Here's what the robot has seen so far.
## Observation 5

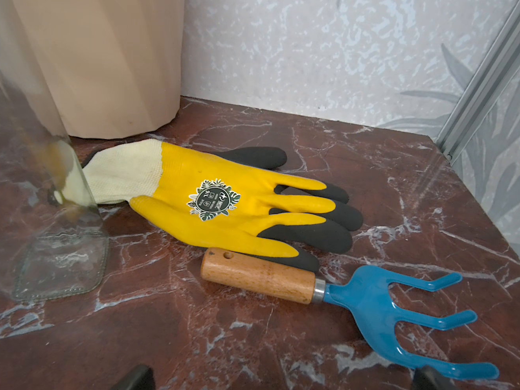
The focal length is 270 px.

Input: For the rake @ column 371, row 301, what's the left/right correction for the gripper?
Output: right: 0.065 meters
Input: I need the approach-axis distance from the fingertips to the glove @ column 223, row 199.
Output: 0.153 meters
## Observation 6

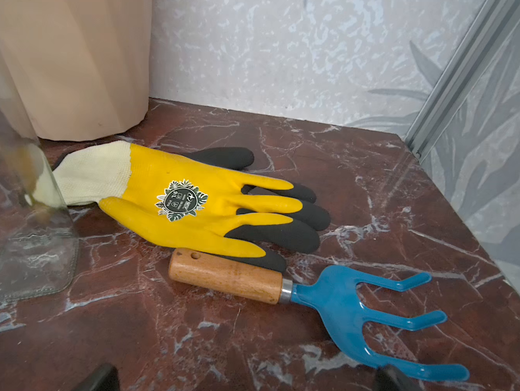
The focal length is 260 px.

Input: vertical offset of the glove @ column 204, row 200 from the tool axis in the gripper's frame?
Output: up: 0.003 meters
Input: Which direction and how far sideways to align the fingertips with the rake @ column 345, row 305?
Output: right: 0.073 meters
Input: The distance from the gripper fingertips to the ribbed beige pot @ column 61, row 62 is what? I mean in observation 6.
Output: 0.274 meters
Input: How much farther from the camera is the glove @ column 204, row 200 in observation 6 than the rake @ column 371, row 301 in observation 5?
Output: 0.034 meters
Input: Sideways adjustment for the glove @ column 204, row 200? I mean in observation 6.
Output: left: 0.038 meters
